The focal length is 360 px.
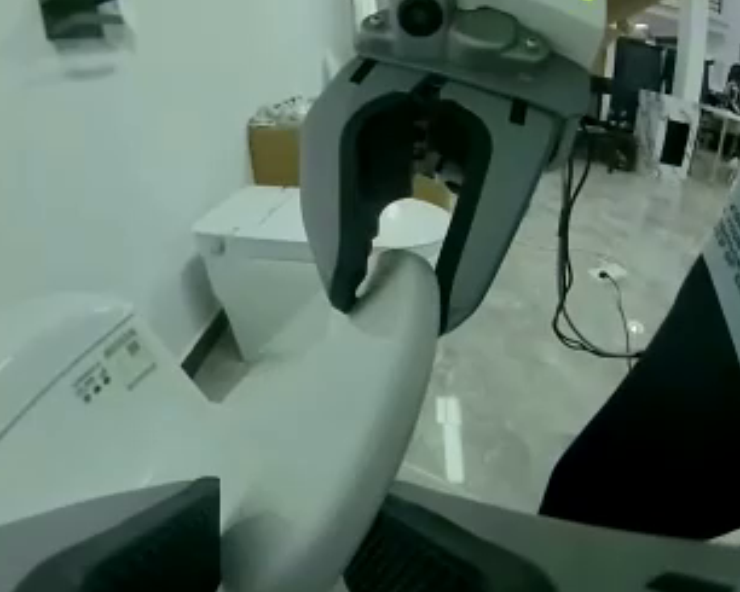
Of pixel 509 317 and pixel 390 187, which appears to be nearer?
pixel 390 187

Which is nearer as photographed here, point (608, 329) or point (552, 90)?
point (552, 90)

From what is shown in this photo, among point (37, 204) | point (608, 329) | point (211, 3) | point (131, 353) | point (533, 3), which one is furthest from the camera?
point (608, 329)

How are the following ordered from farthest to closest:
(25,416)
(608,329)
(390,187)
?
(608,329)
(25,416)
(390,187)

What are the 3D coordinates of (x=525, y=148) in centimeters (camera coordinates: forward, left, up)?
(13.4, -6.0, 5.5)

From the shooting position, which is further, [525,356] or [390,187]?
[525,356]

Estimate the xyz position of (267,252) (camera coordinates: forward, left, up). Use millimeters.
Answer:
(875, 251, 110)

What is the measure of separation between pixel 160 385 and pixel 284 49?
1900 mm

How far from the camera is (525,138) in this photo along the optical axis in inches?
5.27

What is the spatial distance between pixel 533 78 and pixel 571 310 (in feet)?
4.97

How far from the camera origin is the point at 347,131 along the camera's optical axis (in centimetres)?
14.8

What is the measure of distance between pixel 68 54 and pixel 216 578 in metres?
0.89

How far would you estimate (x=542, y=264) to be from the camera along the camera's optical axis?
172.8 centimetres

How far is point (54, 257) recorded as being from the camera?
534mm

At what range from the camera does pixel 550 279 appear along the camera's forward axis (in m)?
1.62

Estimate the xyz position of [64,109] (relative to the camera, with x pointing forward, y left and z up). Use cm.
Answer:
(51.0, 57.5, 38.1)

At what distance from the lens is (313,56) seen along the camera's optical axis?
218.8 centimetres

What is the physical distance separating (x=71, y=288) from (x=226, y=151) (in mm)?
803

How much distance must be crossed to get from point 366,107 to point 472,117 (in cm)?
4.4

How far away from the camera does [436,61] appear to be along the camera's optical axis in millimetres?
141

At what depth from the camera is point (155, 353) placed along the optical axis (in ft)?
1.36

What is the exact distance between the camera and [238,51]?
1197 millimetres

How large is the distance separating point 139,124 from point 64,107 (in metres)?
0.24
